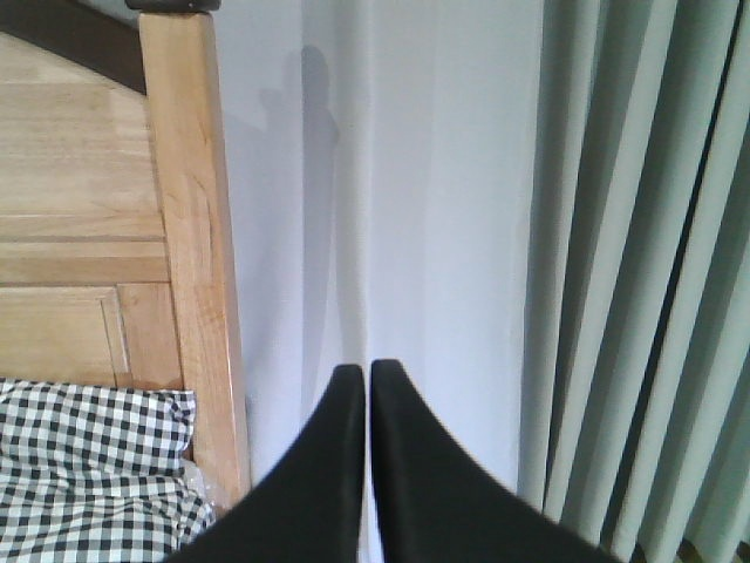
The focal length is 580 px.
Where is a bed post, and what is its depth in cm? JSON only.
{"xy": [192, 235], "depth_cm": 65.4}
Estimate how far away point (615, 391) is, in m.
0.992
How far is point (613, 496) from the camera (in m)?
1.089
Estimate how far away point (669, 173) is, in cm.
85.0
